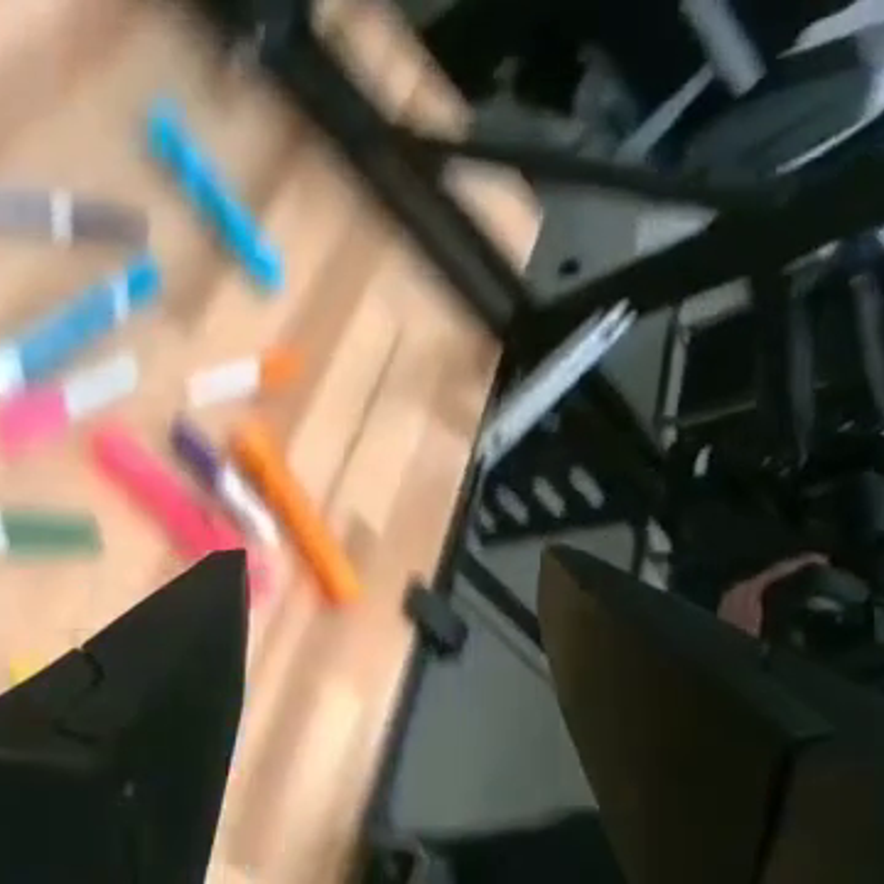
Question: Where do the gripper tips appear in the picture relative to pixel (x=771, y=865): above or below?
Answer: above

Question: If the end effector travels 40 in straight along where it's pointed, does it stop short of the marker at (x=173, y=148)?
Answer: no

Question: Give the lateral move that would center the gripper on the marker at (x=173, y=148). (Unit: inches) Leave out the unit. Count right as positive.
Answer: -4.1

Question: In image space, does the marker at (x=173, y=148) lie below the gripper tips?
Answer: no

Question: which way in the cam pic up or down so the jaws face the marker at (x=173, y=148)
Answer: up

